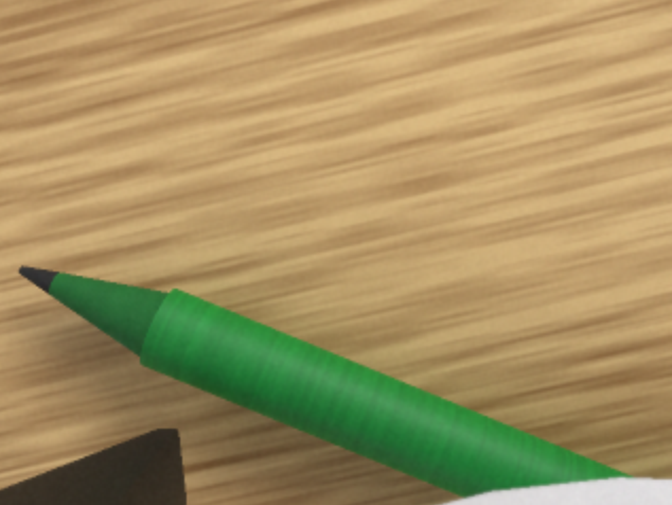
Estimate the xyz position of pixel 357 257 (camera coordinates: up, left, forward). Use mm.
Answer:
(-1, -3, 115)

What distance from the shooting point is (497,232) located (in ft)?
0.370

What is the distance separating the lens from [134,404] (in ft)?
0.392

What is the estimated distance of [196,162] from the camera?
0.115 meters

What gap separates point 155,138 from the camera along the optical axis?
0.378 ft

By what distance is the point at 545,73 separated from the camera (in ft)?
0.361

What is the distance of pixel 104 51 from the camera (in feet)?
0.375

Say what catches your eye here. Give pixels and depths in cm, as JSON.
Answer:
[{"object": "pen", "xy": [319, 389], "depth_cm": 10.6}]

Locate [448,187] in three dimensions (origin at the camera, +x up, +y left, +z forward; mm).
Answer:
(9, -15, 113)

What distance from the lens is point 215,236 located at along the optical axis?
0.116 metres

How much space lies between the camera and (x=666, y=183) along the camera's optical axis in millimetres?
110
